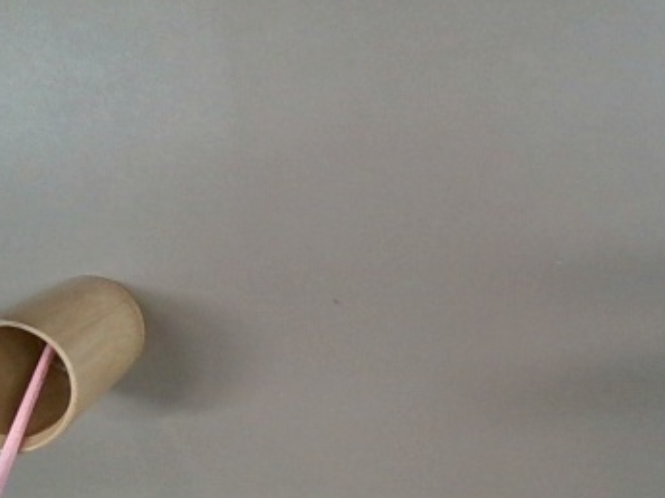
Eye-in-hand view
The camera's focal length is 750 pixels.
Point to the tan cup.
x=91, y=331

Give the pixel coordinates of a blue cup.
not in frame

